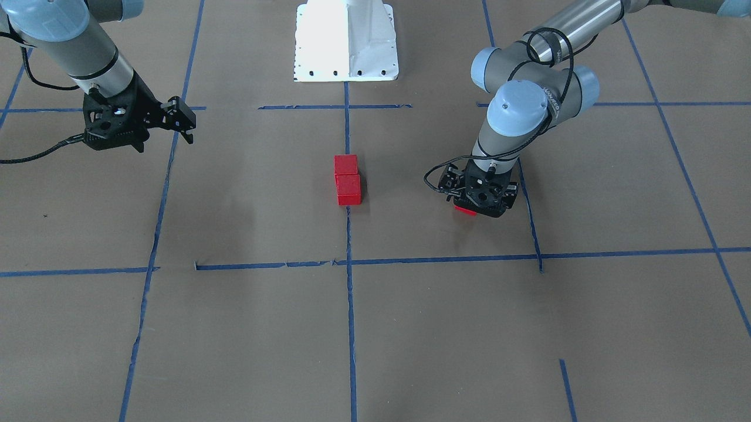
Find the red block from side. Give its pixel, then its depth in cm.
(344, 164), 87.2 cm
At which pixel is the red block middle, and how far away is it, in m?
(349, 187), 0.848 m
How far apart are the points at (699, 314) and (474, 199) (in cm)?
55.7
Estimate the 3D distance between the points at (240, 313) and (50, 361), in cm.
34.2
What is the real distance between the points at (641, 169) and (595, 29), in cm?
39.5
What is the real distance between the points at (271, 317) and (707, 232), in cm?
95.8
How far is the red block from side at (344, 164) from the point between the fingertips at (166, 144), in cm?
34.2
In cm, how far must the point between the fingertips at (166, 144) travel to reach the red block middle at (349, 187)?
35.4
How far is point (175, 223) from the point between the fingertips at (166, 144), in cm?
18.1
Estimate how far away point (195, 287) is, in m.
0.805
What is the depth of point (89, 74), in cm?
54.3
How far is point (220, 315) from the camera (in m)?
0.782
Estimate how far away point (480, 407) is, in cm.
73.4
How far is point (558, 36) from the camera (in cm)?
71.5
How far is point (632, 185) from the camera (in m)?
0.942
